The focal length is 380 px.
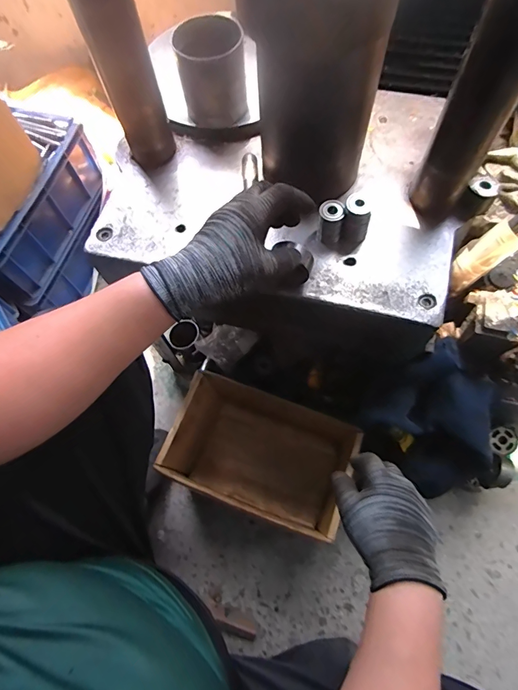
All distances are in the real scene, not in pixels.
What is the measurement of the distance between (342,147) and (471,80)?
5.08 inches

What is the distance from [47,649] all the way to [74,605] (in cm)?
3.8

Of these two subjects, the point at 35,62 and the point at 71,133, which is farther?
the point at 35,62

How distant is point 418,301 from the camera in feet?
1.47

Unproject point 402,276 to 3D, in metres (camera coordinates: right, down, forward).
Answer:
(0.174, -0.082, 0.463)

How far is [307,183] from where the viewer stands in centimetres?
48.2

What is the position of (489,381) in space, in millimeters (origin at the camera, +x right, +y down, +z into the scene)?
(350, 56, 574)

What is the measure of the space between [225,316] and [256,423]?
34.8 centimetres

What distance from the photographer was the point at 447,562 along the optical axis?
70.9 cm

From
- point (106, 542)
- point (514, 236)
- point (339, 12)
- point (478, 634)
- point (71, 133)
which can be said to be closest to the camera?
point (339, 12)

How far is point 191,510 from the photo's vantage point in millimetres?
770

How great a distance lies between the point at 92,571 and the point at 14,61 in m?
1.39

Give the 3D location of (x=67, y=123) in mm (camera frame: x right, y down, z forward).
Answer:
(-405, -466, 829)

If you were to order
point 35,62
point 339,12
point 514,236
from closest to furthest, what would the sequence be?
1. point 339,12
2. point 514,236
3. point 35,62

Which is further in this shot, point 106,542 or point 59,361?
point 106,542

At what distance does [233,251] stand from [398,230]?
255 millimetres

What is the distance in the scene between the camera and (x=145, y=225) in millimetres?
511

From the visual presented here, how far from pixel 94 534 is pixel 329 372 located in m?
0.47

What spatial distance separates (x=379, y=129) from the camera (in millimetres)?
556

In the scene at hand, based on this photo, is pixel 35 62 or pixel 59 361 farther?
pixel 35 62

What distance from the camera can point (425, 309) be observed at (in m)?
0.45

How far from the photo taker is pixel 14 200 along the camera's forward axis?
0.73 m

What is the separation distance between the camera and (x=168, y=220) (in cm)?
51.3
